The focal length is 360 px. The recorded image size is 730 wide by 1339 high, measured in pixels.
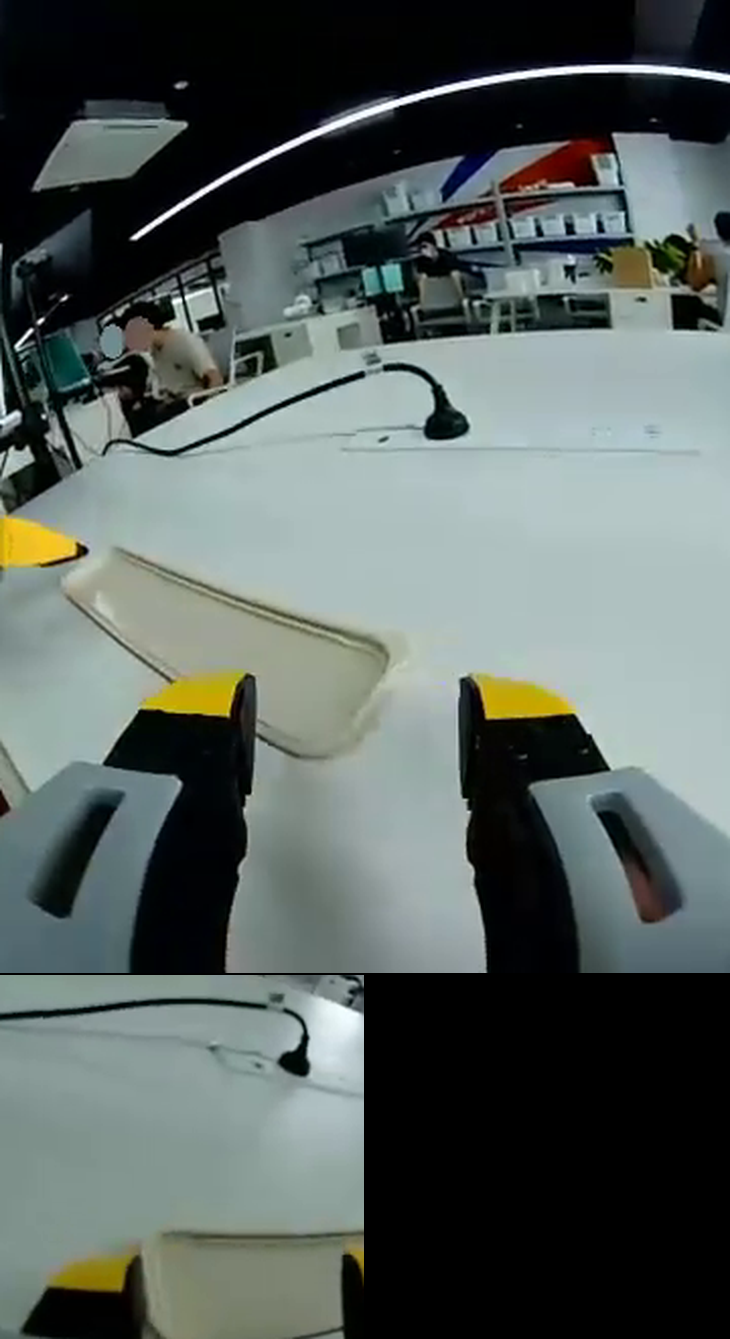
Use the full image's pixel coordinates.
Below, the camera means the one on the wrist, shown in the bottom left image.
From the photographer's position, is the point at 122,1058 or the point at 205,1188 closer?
the point at 205,1188

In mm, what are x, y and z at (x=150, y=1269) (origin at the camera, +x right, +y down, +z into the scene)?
(-14, 46, 143)

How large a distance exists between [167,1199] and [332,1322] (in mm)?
98

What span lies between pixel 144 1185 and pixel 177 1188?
1.7 cm

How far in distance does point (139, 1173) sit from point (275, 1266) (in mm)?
81

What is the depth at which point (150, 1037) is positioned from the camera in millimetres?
314

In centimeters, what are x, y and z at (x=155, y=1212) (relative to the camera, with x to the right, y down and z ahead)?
(-1.3, 2.6, 16.8)

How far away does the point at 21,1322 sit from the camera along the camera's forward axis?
108 millimetres

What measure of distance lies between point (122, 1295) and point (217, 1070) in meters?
0.24

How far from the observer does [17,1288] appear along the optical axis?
118mm

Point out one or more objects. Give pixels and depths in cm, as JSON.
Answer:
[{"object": "beige tray", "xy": [287, 1284], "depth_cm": 15.5}]

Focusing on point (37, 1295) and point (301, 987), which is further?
point (301, 987)

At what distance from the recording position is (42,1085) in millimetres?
210

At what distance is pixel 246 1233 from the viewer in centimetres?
16.8

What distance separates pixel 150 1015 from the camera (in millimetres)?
358

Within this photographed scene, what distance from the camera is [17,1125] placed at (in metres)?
0.18

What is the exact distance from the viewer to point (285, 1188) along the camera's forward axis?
0.687ft

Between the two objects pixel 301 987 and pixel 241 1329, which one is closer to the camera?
pixel 241 1329
